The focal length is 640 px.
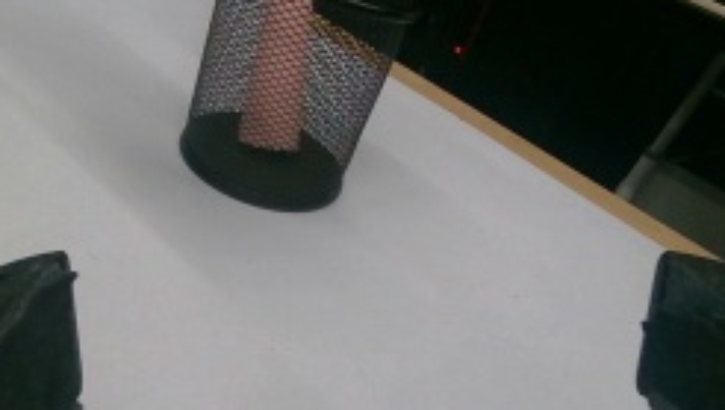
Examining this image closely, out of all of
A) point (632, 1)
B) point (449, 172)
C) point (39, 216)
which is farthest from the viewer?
point (632, 1)

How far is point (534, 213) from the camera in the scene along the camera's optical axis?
1.263 feet

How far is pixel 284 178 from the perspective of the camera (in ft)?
0.925

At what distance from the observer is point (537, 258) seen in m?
0.342

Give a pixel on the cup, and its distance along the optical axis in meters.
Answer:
(296,72), 0.259 meters

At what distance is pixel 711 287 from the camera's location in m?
0.080

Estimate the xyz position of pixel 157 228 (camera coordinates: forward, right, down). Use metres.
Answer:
(0.246, -0.081, 0.009)

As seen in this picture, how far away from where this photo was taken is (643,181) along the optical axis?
159.8cm

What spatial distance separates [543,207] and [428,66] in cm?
173.6

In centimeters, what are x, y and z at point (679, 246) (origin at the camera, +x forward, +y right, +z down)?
(47.9, 22.6, 3.0)

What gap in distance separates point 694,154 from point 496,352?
1537 mm

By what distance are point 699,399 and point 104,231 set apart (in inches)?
8.09

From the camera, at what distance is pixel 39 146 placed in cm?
26.3

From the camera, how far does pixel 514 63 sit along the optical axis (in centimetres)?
190.0

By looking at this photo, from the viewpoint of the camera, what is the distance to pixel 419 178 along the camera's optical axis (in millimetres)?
370

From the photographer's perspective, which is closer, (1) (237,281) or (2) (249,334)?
(2) (249,334)

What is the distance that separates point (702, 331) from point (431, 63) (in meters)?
2.067
